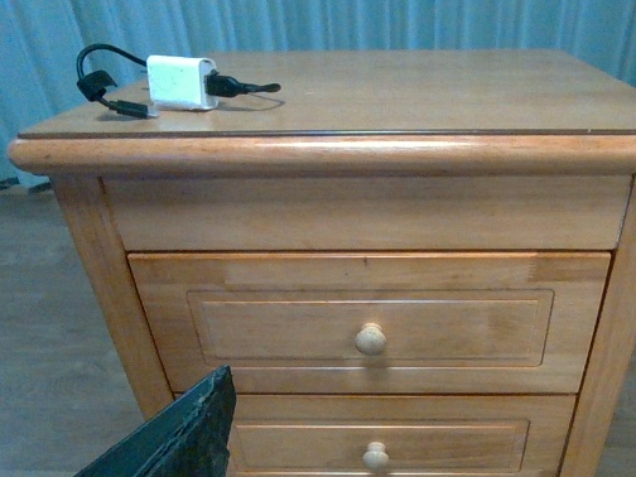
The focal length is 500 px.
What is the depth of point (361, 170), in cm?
34.4
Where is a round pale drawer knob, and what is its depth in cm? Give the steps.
Position in the image: (371, 341)
Edge pixels: (370, 323), (370, 355)
Apparent span = 355 − 323 = 32 px
Physical span ≈ 2.6 cm
Distance = focal length × physical span / apparent span = 500 × 2.6 / 32 = 40.6 cm
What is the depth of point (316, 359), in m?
0.437
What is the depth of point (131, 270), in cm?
39.8
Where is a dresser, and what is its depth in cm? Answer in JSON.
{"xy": [410, 241], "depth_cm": 37.9}
